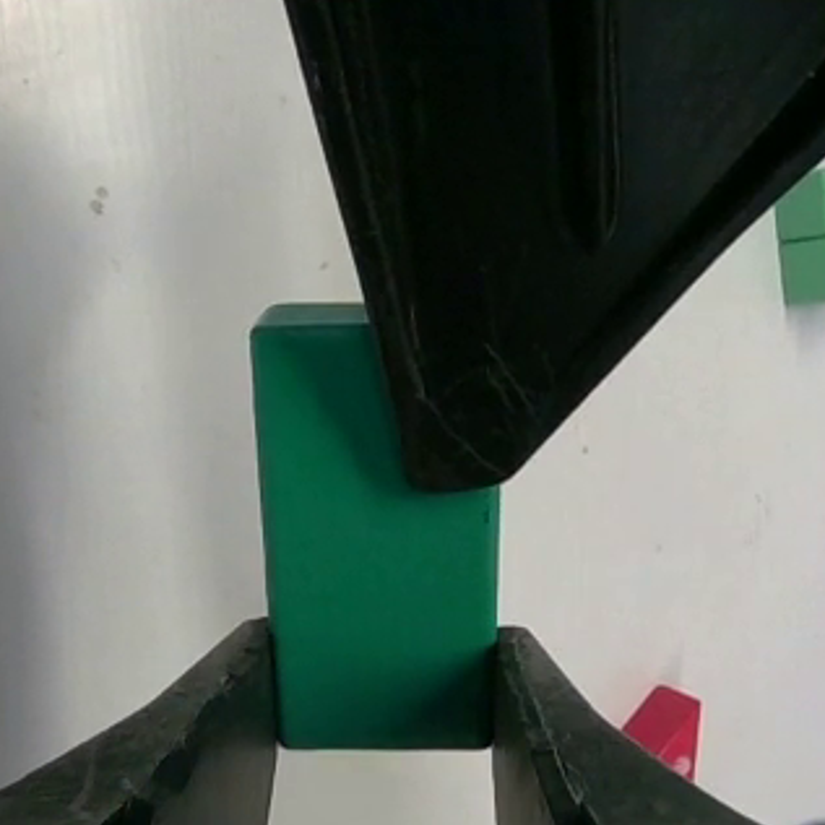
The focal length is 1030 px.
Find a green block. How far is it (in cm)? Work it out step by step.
Location: (381, 563)
Endpoints: (265, 534), (499, 519)
Apparent size = sqrt((499 - 265)^2 + (534 - 519)^2) = 234 px
Real size ≈ 2.9 cm
Distance = focal length * real size / apparent size = 1030 * 2.9 / 234 = 12.8 cm
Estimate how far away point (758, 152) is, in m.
0.094
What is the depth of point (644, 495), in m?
0.470
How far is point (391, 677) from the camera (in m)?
0.136
